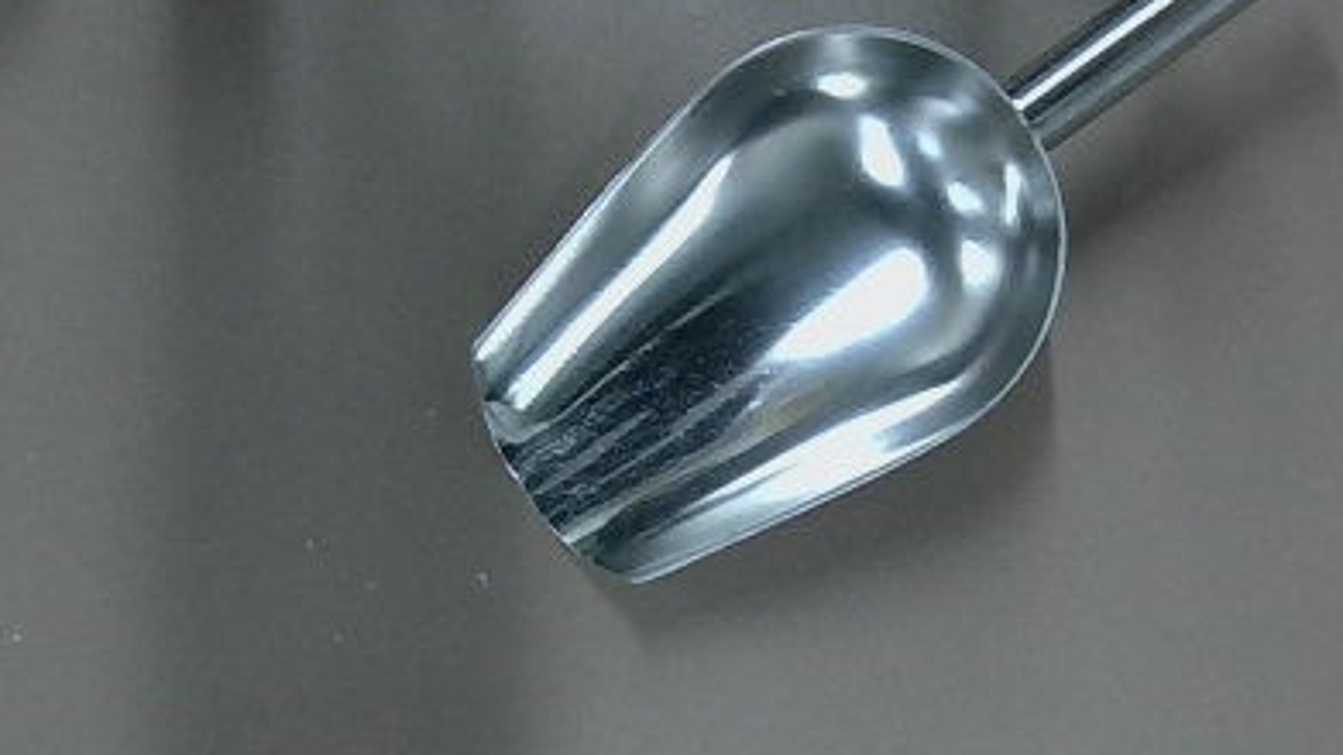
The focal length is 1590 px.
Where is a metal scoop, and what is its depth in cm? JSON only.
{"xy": [815, 276], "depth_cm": 36.5}
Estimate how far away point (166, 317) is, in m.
0.389
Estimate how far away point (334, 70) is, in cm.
39.2
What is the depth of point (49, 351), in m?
0.388
